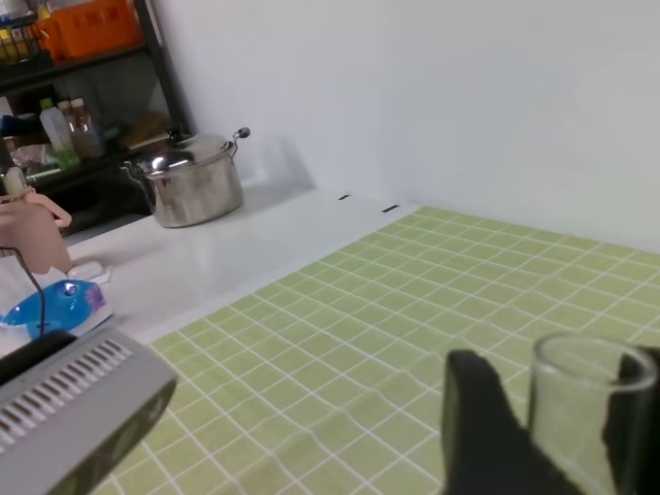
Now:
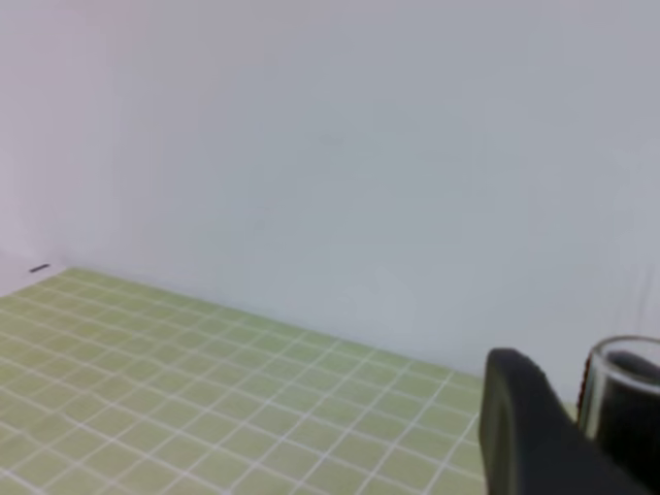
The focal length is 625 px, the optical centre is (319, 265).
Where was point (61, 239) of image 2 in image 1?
[414, 180]
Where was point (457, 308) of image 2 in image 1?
out of view
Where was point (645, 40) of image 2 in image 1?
out of view
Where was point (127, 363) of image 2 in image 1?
[513, 295]
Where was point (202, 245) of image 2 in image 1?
[580, 175]
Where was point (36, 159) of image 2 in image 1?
[394, 103]
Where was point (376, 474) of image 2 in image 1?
out of view
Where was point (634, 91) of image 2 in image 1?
out of view
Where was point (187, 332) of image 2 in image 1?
[568, 266]
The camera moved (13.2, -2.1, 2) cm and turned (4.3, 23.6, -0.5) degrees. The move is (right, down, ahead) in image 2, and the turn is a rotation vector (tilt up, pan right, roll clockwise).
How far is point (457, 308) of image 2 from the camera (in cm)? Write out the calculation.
Match in image 1: out of view, so can't triangulate
Depth by eye ~ 63.3 cm
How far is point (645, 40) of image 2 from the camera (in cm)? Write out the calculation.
Match in image 1: out of view, so can't triangulate
Depth by eye ~ 46.4 cm
